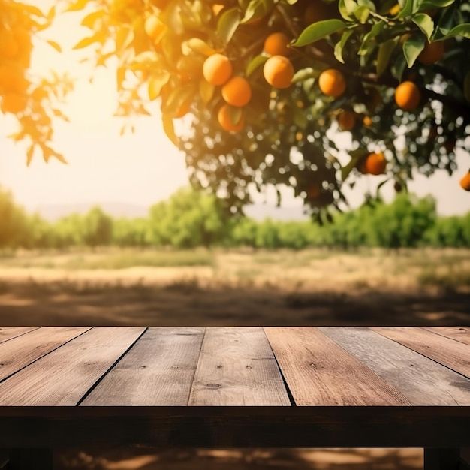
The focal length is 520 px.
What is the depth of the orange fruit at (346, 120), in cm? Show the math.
Opposite edges: (346, 110), (346, 130)
Physical span ≈ 7.6 cm
Span in pixels = 130 - 110 = 20 px
Depth = focal length · physical span / span in pixels = 520 · 7.6 / 20 = 197.6 cm
